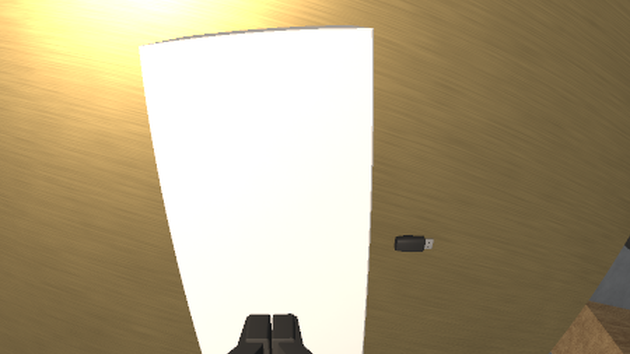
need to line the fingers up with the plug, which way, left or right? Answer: Right
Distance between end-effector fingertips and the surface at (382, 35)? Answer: 0.176 metres
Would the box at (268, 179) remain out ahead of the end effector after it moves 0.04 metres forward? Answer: Yes
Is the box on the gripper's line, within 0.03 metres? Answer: No
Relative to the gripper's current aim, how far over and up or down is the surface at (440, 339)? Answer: Right 0.138 metres, down 0.145 metres
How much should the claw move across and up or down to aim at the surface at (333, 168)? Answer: Right 0.026 metres, up 0.045 metres
